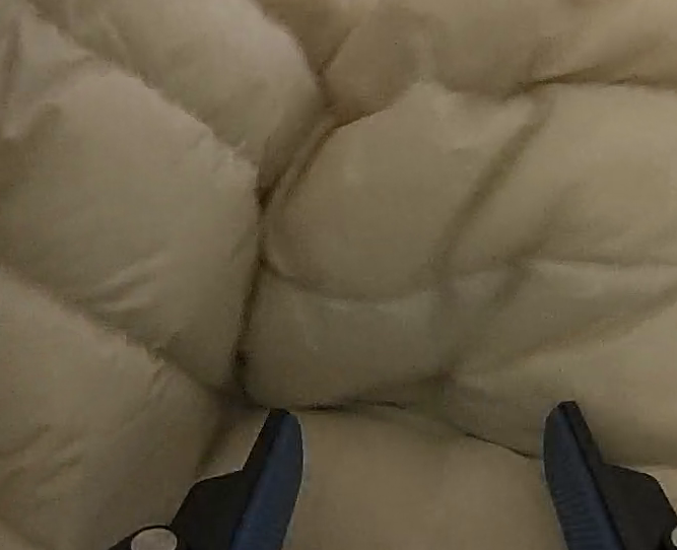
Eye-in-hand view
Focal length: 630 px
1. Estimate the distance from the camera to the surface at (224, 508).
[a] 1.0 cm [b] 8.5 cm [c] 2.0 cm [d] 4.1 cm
b
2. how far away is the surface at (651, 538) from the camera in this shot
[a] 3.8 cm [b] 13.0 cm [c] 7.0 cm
c
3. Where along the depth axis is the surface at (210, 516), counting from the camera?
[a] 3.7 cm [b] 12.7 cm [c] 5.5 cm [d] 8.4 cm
d
